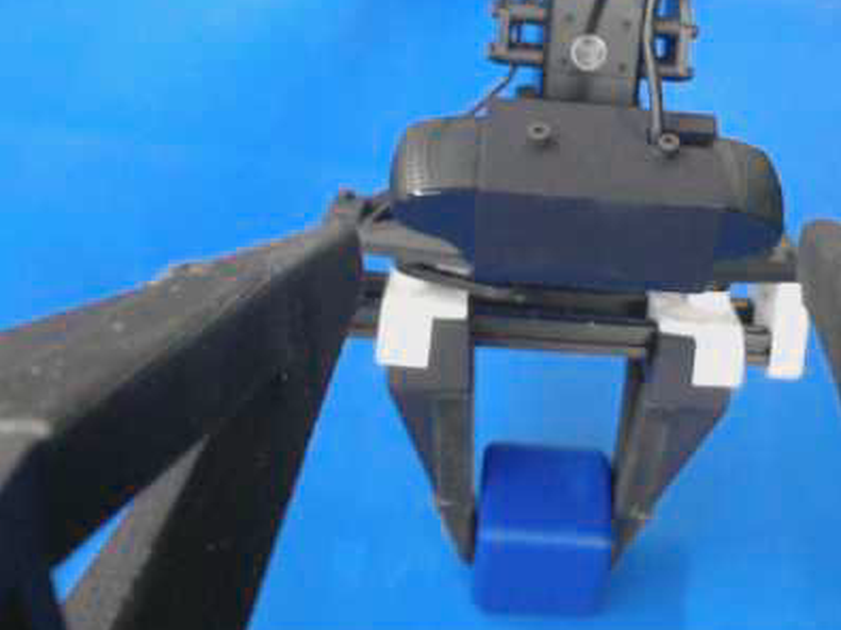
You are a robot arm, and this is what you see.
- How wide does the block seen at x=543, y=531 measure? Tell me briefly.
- My estimate is 0.042 m.
